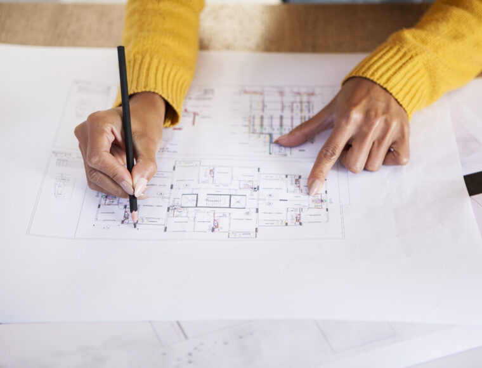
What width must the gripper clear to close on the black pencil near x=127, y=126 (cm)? 0.7 centimeters.
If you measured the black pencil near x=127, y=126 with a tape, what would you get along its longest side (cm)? 16.5 centimeters.
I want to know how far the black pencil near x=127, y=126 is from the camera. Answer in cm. 52.8 centimeters.
